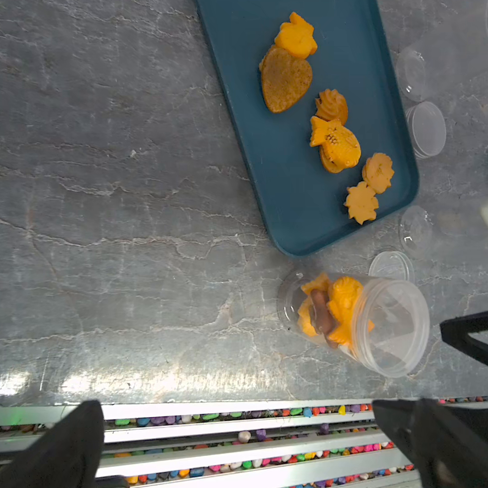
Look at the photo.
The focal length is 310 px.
- The lid at (x=427, y=130) is on the left or the right of the end effector? Answer in JSON.
- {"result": "right"}
- Is the blue tray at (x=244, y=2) inside 30 in of the manipulator's finger tips? Answer in JSON.
- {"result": true}
- What is the depth gap between the gripper fingertips and the lid at (x=427, y=130), along the approach direction only? Answer in inches. Round it. Answer in JSON.
- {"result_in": 14}
